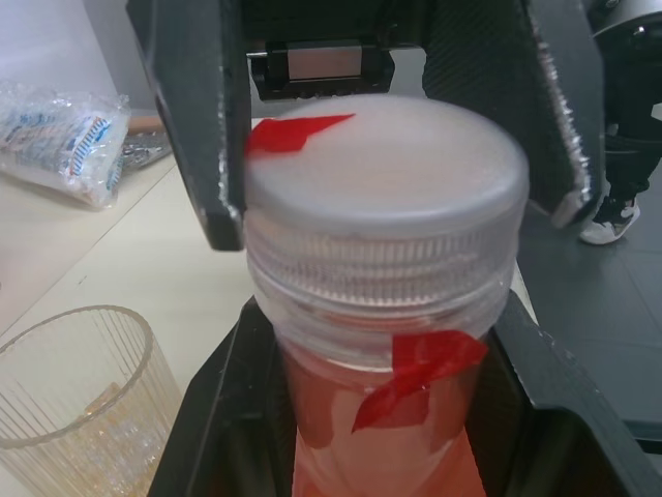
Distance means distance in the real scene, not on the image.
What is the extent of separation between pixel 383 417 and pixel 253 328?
0.02 m

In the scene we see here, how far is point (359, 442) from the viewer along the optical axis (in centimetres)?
6.3

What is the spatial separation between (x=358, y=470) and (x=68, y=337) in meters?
0.17

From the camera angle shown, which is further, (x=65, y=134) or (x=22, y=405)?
(x=65, y=134)

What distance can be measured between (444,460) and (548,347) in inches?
1.06

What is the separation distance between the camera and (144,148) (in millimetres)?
519

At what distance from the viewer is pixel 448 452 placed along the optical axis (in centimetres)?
7.0

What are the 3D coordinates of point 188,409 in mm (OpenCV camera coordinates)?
(-20, 23, 58)

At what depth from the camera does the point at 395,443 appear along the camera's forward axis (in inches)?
2.45

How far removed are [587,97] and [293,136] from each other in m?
0.04

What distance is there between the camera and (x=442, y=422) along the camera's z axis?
0.06 meters

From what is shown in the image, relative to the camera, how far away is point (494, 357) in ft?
0.20

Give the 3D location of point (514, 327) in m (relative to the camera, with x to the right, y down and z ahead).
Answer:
(0.029, 0.013, 0.063)

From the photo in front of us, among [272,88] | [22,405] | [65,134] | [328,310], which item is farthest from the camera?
[65,134]

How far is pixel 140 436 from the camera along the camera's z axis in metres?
0.17

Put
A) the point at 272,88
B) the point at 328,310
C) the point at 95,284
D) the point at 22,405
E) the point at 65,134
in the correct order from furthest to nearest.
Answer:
the point at 65,134, the point at 95,284, the point at 22,405, the point at 272,88, the point at 328,310

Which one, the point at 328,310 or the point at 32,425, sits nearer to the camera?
the point at 328,310

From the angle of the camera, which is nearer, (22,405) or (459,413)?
(459,413)

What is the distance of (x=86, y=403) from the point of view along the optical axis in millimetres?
192

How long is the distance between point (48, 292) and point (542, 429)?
0.39 m

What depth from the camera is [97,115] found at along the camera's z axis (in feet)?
1.48

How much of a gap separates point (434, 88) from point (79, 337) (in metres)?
0.19

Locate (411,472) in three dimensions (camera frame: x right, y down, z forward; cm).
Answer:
(1.4, 3.8, 6.8)
